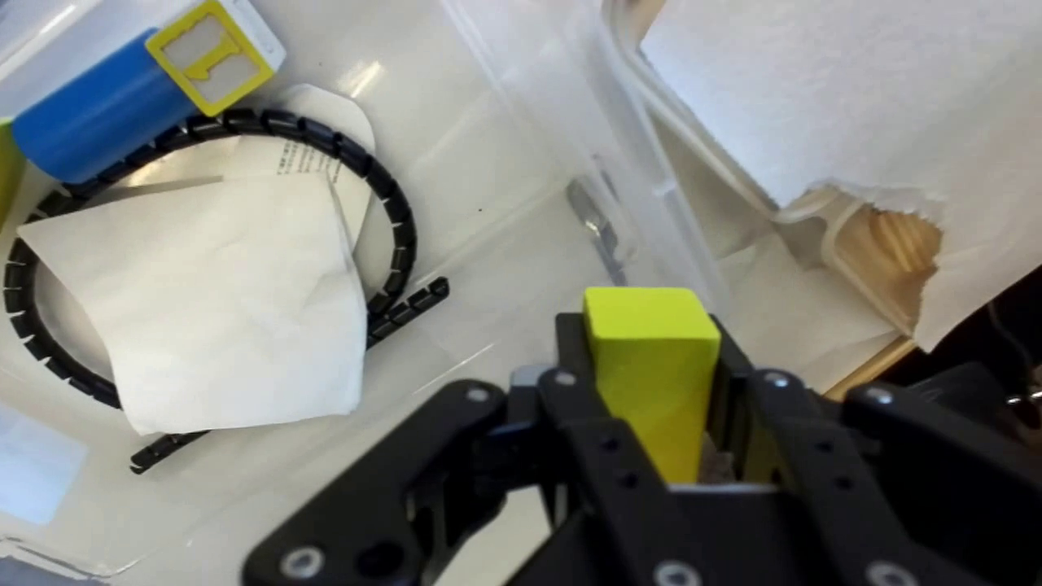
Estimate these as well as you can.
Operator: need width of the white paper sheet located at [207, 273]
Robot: 4.9 inches
